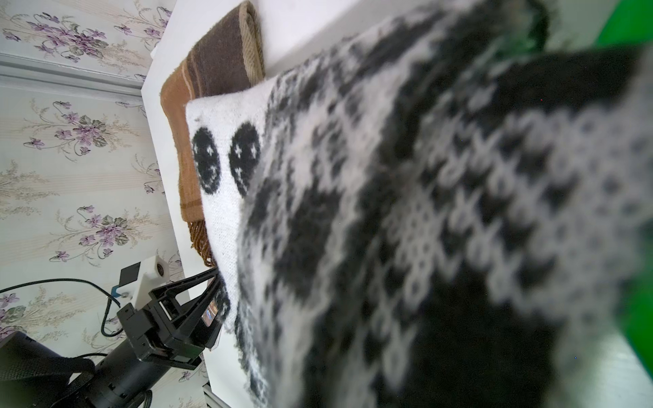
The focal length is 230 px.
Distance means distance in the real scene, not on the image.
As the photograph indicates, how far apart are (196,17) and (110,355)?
0.416 m

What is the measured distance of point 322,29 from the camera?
195 mm

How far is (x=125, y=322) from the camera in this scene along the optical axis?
23.0 centimetres

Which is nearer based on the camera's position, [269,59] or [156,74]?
[269,59]

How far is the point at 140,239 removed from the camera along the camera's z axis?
1.830ft

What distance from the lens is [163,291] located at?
10.05 inches

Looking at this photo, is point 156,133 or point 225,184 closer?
point 225,184

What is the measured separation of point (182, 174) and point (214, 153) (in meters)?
0.239

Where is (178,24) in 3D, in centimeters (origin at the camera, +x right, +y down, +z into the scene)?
(-24.5, -27.3, 37.5)

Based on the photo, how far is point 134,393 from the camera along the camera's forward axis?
9.50 inches

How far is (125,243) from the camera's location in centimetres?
53.5

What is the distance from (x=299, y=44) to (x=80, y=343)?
26.18 inches

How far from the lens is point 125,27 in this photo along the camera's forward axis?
434mm

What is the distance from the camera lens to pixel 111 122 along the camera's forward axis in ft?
1.810

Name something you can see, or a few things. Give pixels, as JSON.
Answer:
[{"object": "knit", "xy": [389, 212]}]

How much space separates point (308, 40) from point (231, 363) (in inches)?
19.90

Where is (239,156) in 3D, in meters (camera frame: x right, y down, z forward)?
(-0.061, -0.030, 0.159)

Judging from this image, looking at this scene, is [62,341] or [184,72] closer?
[184,72]
